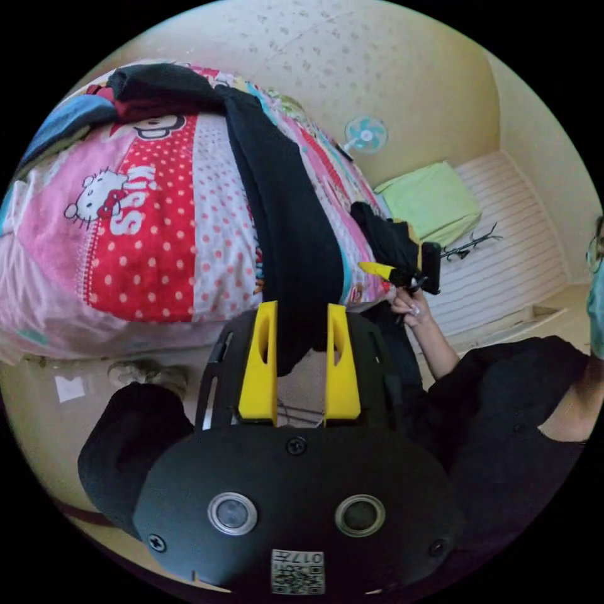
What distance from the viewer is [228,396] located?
0.214ft

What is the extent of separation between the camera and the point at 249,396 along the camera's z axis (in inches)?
2.59

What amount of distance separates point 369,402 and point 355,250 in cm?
36.7

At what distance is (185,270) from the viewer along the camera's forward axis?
0.396ft

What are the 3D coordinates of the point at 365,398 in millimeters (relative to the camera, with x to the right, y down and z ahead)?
(26, 37, 66)

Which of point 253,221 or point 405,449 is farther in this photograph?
point 253,221

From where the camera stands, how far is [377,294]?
0.432 metres

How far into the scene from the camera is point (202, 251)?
5.14 inches

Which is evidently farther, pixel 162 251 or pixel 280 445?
pixel 162 251

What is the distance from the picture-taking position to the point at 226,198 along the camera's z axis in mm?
156

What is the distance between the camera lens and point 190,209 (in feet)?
0.411

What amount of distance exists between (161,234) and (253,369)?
0.127 metres

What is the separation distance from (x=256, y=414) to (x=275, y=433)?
14 millimetres

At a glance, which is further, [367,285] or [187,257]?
[367,285]

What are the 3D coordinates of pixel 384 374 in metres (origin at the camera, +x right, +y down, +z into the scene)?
(0.037, 0.031, 0.075)

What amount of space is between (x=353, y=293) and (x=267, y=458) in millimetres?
305

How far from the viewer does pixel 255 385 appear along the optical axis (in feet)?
0.231

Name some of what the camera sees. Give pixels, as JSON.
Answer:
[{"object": "small fan", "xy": [365, 133]}, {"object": "pale striped mat", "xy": [509, 251]}, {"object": "green pillow", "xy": [431, 201]}, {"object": "bed", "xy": [151, 251]}]
